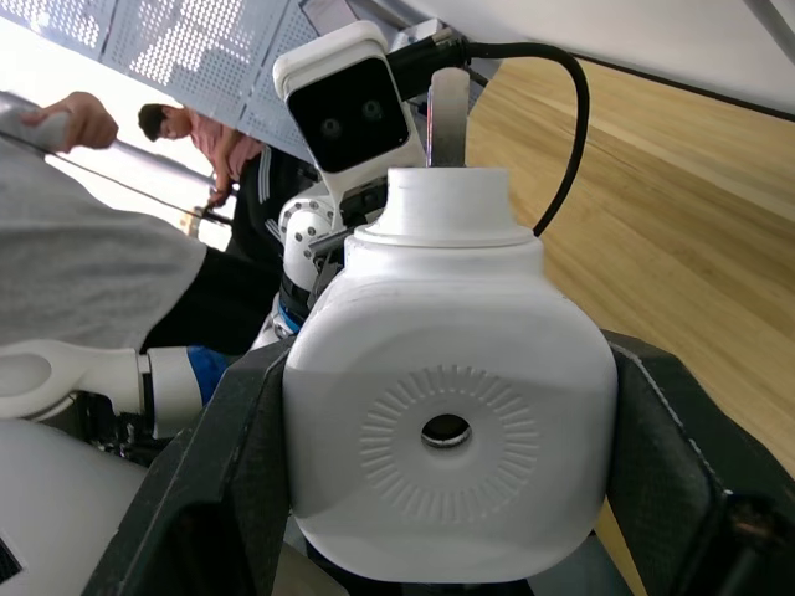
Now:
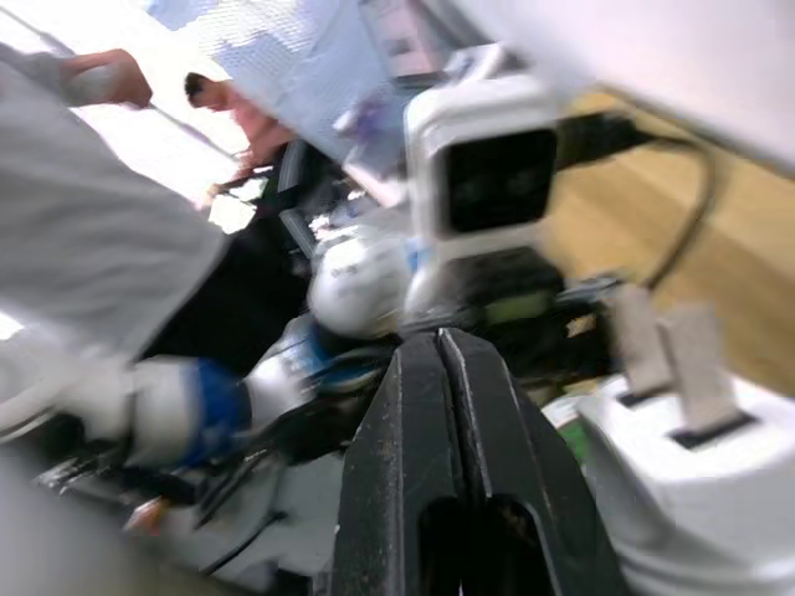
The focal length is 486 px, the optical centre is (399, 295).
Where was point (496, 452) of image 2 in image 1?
on the gripper
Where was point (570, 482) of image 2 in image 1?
on the gripper
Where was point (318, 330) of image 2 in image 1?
[297, 292]
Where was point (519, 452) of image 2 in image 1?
on the gripper
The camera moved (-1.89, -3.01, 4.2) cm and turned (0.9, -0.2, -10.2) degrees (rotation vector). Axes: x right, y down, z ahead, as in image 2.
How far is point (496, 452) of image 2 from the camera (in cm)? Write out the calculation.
Match in image 1: it moves with the camera, so can't triangulate
Depth by eye ≈ 6.2 cm
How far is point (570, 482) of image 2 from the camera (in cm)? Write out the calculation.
Match in image 1: it moves with the camera, so can't triangulate
Depth by eye ≈ 6.2 cm
